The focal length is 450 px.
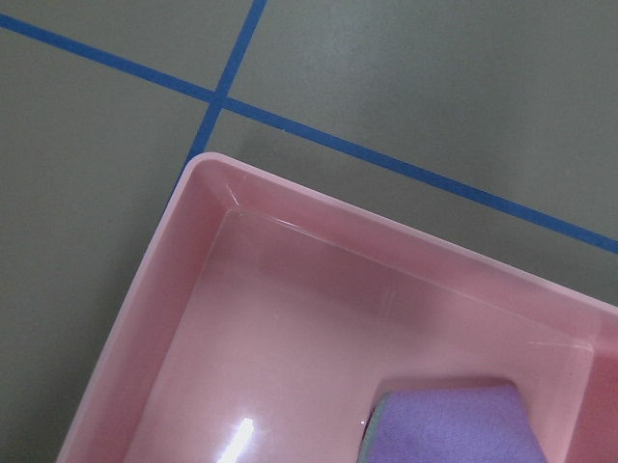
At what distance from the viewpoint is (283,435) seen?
31.6cm

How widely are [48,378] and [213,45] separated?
282 mm

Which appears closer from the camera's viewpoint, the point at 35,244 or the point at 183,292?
the point at 183,292

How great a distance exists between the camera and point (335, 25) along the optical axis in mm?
369

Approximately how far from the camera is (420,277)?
0.33 m

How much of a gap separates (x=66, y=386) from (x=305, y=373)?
0.567ft

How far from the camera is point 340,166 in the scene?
0.35 metres

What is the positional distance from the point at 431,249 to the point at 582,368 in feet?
0.61

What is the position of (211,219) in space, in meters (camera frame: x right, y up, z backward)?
(-0.067, 0.007, -0.306)

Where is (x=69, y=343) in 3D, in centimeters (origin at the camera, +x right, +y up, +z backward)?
(-17.5, -8.3, -32.5)

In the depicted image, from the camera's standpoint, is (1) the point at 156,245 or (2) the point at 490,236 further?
(2) the point at 490,236

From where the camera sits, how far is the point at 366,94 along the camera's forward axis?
36.2 centimetres

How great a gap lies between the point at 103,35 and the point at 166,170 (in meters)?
0.12

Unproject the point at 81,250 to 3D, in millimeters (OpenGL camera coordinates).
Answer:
(-170, -15, -333)

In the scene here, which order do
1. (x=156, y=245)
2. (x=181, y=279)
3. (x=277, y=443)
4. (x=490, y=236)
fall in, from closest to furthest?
1. (x=156, y=245)
2. (x=181, y=279)
3. (x=277, y=443)
4. (x=490, y=236)

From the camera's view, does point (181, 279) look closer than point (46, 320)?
Yes

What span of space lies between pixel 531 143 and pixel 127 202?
325 mm

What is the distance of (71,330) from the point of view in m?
0.33

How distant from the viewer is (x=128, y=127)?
347 millimetres

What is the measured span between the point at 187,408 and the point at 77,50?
0.29 m

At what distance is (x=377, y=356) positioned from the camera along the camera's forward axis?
1.074 feet

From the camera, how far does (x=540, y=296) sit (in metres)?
0.26

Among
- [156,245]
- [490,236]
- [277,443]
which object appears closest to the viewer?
[156,245]
